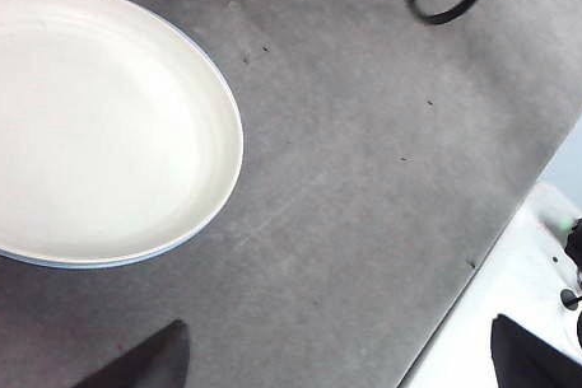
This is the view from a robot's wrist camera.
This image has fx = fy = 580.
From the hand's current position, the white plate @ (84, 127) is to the left.
